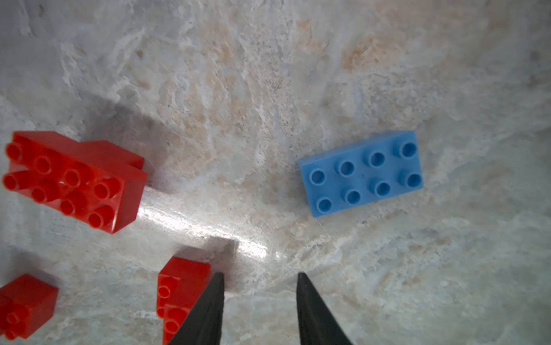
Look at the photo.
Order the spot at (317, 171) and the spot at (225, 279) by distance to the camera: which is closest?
spot at (317, 171)

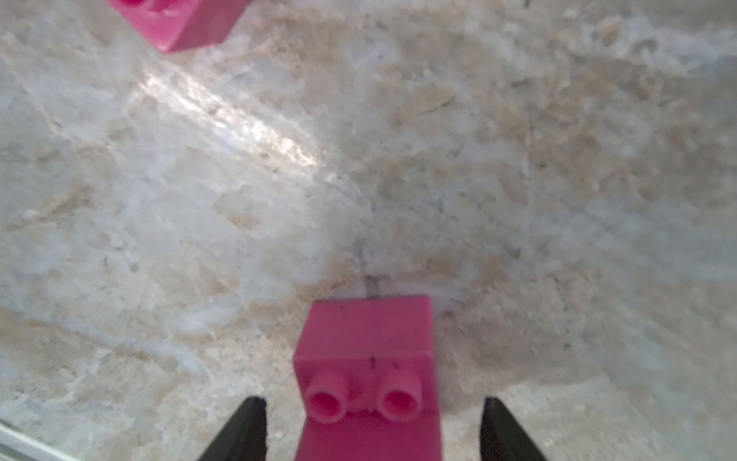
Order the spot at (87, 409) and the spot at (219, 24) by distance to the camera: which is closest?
spot at (219, 24)

